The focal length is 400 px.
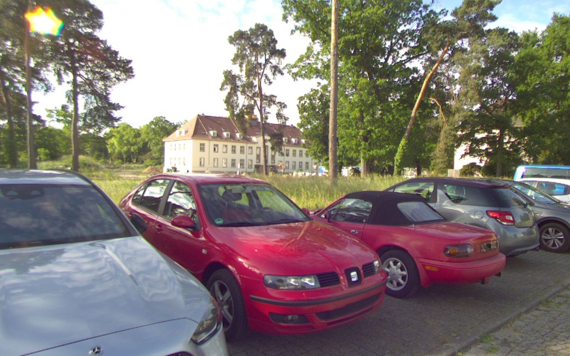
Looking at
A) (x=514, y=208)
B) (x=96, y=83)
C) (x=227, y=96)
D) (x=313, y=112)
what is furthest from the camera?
(x=313, y=112)

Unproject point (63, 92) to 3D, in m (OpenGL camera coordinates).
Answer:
(-21.47, 7.95, -38.82)

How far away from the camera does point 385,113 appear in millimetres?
49010

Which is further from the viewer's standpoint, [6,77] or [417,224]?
[6,77]

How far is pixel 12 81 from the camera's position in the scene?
37.8m

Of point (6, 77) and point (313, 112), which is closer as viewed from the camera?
point (6, 77)

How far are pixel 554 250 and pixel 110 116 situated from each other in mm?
43963

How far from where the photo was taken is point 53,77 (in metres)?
38.1

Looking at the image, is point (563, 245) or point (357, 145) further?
point (357, 145)

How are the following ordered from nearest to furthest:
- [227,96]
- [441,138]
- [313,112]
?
[441,138], [227,96], [313,112]

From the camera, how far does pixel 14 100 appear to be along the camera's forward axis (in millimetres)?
43457

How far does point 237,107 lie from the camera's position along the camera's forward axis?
57351 mm

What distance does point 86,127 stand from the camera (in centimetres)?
4443

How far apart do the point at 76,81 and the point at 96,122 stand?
6.53 m

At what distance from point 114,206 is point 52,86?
4735cm

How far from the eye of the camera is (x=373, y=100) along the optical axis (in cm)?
4581

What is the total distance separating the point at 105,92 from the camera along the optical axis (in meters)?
45.6

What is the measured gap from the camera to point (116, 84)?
45.4m

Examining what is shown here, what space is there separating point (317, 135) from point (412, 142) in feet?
94.4

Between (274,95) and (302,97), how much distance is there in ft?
65.7

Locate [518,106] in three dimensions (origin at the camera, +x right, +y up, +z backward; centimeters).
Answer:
(3176, 942, -5538)

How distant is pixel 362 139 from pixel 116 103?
28367 mm

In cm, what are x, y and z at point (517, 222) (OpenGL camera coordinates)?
(382, -71, -668)
